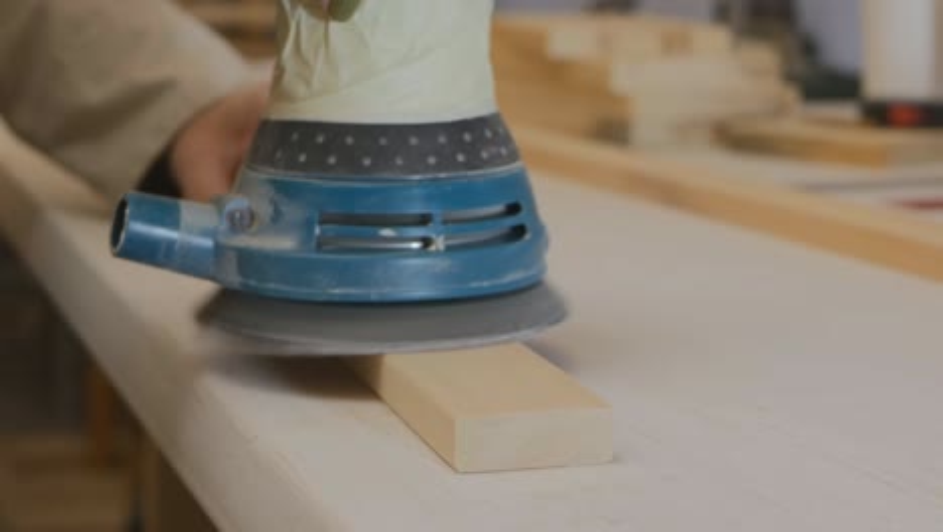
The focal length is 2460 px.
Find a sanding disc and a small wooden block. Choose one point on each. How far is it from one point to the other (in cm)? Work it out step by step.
Sanding disc: at (385, 323), depth ≈ 101.6 cm
Small wooden block: at (492, 408), depth ≈ 94.1 cm
Offset in the image plane ≈ 5.3 cm
Depth offset = 101.6 − 94.1 = 7.5 cm
Total distance = √(offset in the image plane² + depth offset²) = √(5.3² + 7.5²) = 9.2 cm
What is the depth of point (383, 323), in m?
1.016
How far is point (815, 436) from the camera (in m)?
0.968
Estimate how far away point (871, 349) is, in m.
1.103
